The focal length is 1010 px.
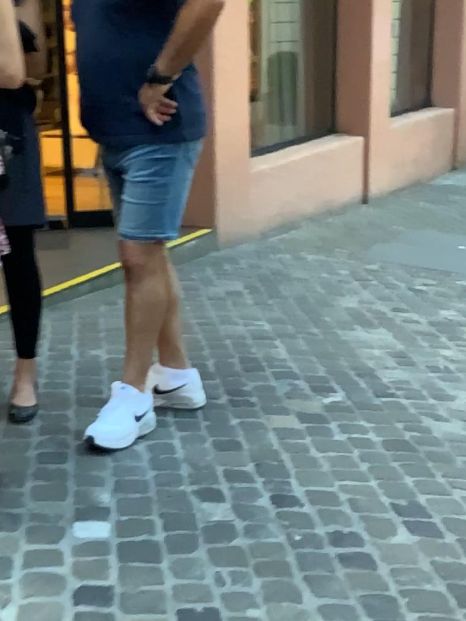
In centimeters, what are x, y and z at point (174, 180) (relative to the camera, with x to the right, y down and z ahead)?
(-17, -37, 290)

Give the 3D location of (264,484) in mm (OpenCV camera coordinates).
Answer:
(81, 459, 2722)

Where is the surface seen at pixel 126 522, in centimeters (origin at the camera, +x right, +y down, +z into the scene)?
(-26, 51, 245)

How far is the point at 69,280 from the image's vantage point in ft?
15.7

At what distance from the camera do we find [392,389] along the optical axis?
11.8 feet

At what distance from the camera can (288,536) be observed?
243 centimetres

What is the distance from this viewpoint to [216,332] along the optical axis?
4.13 meters

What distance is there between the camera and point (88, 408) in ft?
10.5

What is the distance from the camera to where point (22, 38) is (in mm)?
2855

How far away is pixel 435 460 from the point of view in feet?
9.81

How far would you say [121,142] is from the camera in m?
2.83

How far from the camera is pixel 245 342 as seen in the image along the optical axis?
402 cm
